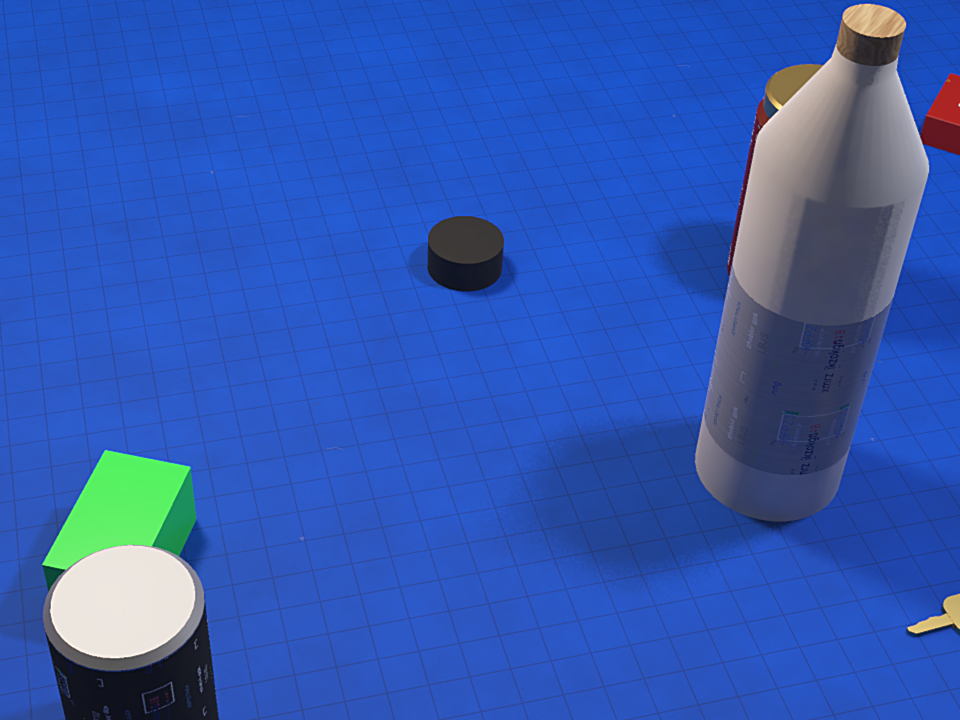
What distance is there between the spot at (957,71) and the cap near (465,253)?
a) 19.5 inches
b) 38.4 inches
a
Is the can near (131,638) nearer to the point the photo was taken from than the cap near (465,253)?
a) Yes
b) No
a
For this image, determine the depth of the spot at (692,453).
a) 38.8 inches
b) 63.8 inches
a
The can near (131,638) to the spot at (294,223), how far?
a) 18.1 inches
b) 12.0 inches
a
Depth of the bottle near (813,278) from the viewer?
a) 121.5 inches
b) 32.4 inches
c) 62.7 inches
b
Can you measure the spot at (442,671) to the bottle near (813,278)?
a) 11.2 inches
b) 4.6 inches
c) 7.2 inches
a
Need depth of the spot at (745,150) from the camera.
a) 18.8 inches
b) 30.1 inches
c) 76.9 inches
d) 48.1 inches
d
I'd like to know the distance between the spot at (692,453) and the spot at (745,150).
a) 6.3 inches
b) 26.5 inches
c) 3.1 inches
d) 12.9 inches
d
